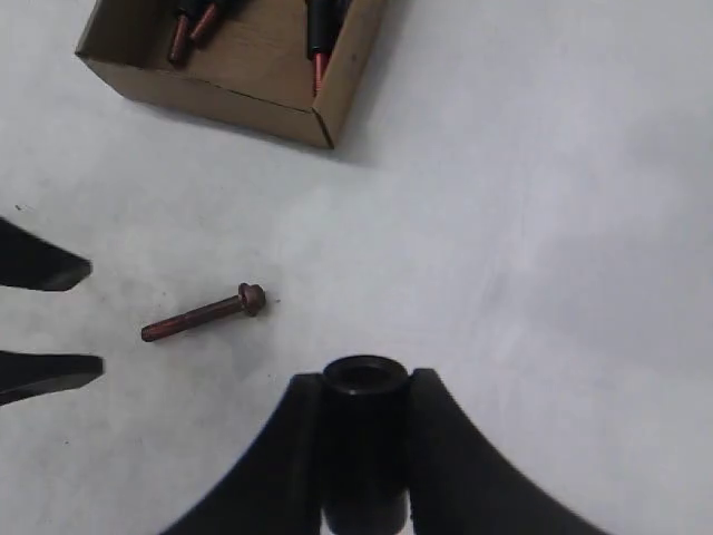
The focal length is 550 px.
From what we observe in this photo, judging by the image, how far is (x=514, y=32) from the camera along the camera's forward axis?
0.34 m

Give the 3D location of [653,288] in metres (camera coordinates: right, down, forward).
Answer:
(0.157, 0.024, 0.295)

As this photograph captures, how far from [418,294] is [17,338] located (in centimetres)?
24.4

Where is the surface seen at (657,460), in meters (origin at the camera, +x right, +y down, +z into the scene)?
(0.149, 0.108, 0.276)

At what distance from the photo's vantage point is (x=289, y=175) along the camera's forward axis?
337 millimetres

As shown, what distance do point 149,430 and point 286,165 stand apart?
17.3 cm

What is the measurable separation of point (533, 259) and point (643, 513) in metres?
0.14

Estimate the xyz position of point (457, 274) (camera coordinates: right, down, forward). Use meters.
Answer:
(0.055, 0.017, 0.310)

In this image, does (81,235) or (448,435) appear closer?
(448,435)

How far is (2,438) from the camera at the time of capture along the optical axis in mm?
323

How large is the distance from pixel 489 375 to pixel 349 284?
3.61 inches

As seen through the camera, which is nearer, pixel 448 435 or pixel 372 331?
pixel 448 435

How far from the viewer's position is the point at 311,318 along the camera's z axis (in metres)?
0.32

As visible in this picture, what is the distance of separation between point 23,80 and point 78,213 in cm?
10.8

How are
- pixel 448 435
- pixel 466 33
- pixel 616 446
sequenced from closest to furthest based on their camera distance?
pixel 448 435
pixel 616 446
pixel 466 33

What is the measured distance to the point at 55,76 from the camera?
37.3 centimetres

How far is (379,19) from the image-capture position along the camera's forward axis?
1.115ft

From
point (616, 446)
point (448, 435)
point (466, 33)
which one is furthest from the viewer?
point (466, 33)

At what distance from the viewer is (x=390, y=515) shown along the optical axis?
10.6cm

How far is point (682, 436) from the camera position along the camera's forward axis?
10.91 inches

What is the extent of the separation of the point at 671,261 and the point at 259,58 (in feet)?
0.89

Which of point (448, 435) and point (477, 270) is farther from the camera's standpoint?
point (477, 270)

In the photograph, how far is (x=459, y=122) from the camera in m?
0.33
